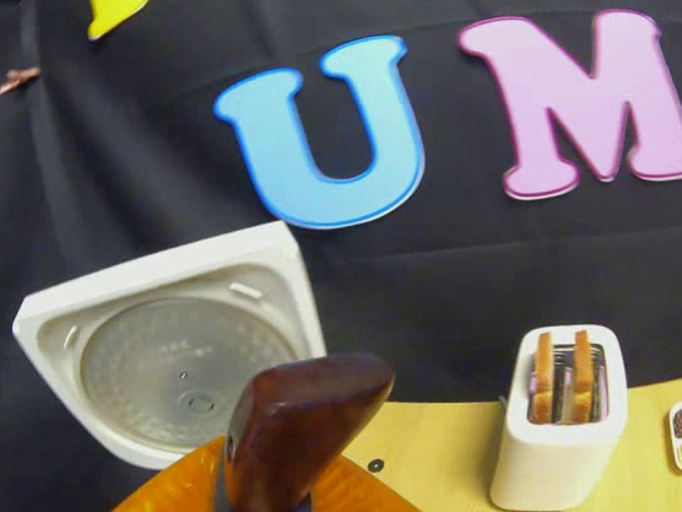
pixel (54, 252) camera distance ... 77 centimeters
viewer distance to pixel (507, 431) ... 33 centimeters
distance between pixel (263, 248) and pixel (528, 76) ... 48 centimeters
depth reading for pixel (563, 136) ... 48 centimeters
pixel (364, 22) or pixel (263, 248) in front ... pixel (263, 248)
